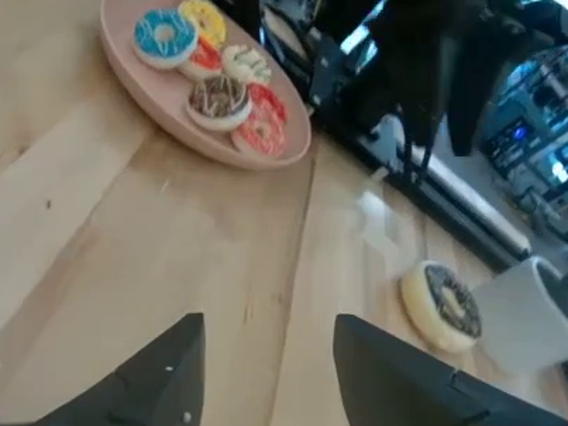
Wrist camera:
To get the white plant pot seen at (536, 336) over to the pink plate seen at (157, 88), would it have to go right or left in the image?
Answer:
left
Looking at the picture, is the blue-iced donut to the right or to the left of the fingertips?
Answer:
left
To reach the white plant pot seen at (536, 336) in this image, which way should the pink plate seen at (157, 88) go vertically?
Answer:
down
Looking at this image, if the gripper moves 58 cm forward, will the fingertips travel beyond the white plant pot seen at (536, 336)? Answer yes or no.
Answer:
yes
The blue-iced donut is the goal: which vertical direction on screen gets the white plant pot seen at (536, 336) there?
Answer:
up
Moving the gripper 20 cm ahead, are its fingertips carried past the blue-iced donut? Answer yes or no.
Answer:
no
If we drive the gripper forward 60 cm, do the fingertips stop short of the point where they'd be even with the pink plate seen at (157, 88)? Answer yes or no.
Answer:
no
